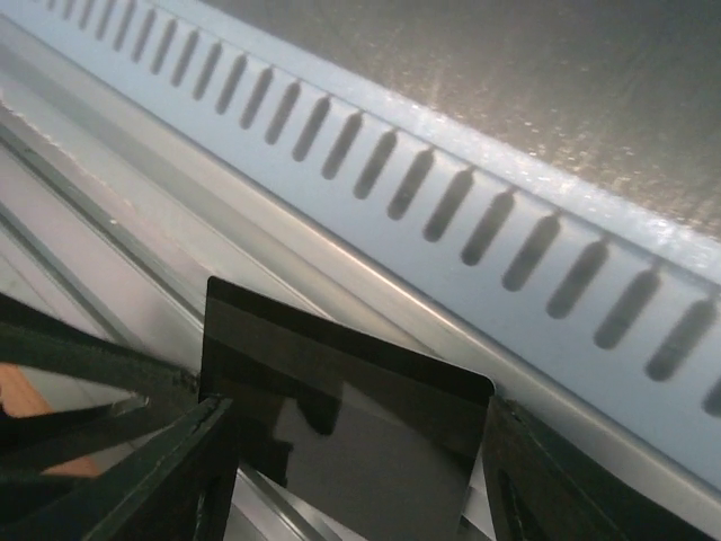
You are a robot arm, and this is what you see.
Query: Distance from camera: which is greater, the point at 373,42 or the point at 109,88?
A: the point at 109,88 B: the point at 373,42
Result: A: the point at 109,88
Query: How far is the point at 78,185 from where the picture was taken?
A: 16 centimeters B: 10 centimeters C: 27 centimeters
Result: A: 16 centimeters
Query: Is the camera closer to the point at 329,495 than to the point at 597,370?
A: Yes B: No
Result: B: No
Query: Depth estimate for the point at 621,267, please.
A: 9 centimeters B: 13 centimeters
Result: A: 9 centimeters
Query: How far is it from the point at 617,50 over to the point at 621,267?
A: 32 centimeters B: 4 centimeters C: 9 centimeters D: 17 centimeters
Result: B: 4 centimeters
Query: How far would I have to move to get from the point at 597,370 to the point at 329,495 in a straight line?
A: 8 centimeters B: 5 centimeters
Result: A: 8 centimeters
